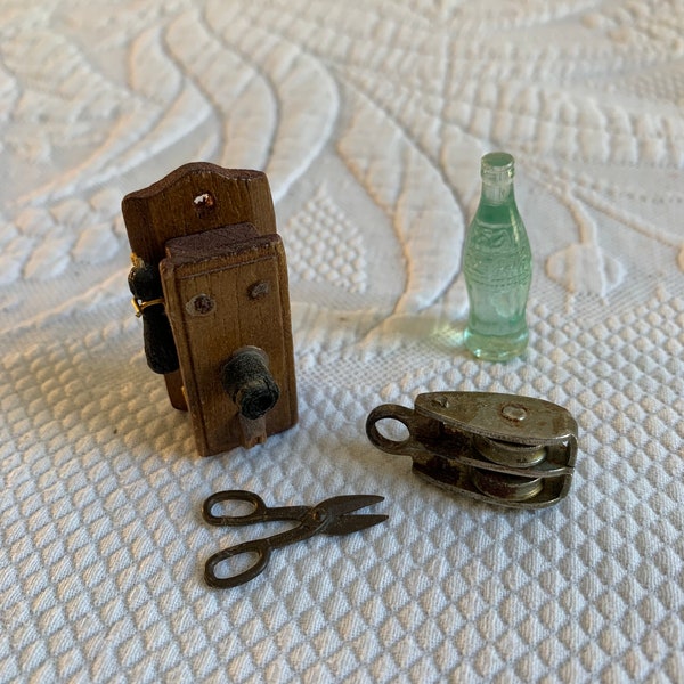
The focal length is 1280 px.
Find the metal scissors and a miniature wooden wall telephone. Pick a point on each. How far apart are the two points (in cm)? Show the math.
Metal scissors: at (300, 514), depth ~ 23.1 cm
Miniature wooden wall telephone: at (216, 302), depth ~ 22.8 cm
Gap in the image plane ~ 4.1 cm
Depth gap = 23.1 - 22.8 = 0.3 cm
Straight-line distance = sqrt(gap in the image plane**2 + depth gap**2) = sqrt(4.1**2 + 0.3**2) = 4.1 cm
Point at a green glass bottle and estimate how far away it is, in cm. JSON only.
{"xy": [497, 266], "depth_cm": 26.3}
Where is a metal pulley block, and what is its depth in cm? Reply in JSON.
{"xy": [485, 445], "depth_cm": 22.9}
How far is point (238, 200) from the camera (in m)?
0.23
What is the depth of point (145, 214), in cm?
22.8
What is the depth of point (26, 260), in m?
0.31
